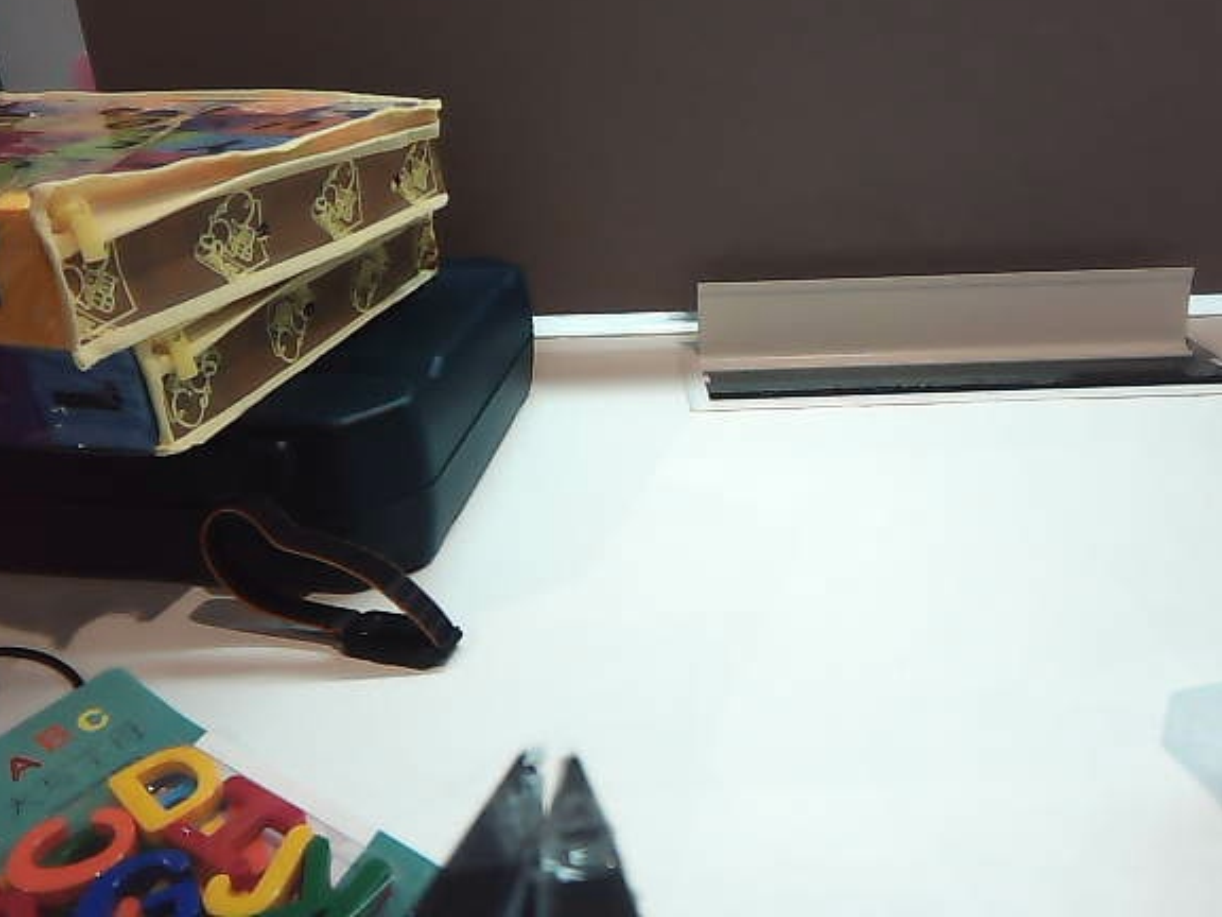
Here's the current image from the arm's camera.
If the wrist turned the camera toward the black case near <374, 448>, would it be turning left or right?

left

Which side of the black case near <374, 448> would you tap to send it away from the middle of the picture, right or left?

right

